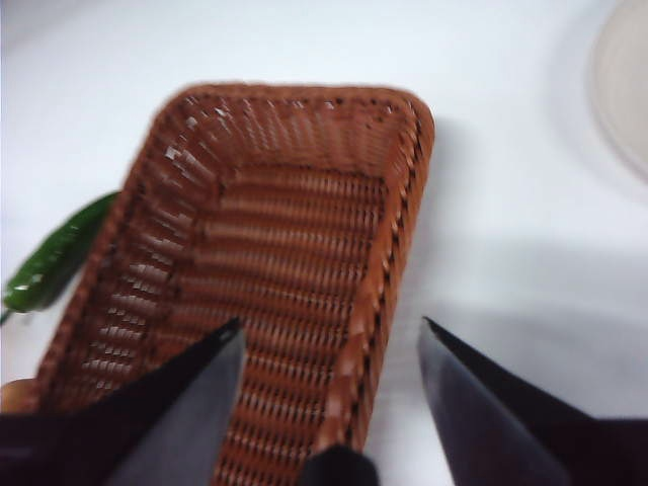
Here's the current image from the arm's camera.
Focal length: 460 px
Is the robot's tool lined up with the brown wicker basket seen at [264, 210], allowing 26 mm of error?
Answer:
No
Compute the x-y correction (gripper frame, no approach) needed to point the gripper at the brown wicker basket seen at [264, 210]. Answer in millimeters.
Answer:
50 mm left, 27 mm down
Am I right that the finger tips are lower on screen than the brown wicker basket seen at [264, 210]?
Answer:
Yes
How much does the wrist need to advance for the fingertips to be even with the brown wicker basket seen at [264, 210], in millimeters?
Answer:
214 mm
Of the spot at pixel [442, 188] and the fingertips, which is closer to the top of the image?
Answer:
The spot at pixel [442, 188]
